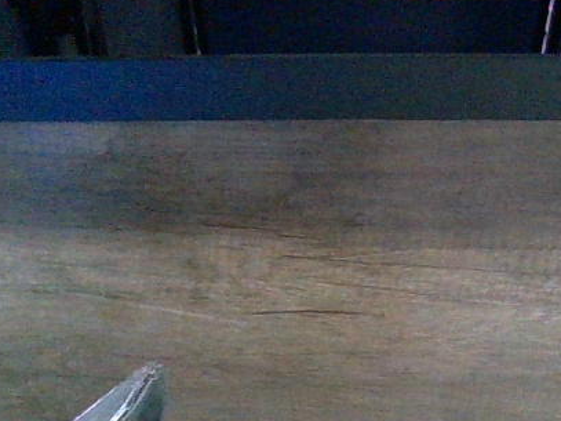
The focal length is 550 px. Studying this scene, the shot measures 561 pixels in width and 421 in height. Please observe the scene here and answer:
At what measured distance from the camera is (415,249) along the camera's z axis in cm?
26.8

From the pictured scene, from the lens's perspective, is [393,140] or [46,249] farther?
[46,249]

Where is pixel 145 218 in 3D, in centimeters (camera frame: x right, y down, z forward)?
(-6.6, 0.5, 28.2)

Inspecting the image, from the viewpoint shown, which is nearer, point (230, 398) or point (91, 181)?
point (91, 181)

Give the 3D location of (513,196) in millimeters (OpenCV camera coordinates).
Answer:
(110, -7, 251)

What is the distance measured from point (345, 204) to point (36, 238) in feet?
0.522

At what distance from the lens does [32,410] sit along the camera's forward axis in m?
0.347

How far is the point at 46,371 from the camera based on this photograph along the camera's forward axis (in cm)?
33.2

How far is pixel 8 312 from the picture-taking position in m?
0.316

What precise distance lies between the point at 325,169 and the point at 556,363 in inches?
6.71

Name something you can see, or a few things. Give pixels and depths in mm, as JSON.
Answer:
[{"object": "wood floor", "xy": [341, 282], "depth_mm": 282}]

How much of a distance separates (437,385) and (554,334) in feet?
0.235

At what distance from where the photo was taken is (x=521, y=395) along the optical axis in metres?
0.298

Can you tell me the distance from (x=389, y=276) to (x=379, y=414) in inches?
3.93

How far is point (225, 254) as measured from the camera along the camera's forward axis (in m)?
0.284

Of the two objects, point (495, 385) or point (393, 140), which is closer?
point (393, 140)

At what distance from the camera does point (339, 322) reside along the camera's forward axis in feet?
0.960

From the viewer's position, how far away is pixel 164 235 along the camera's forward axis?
0.934ft
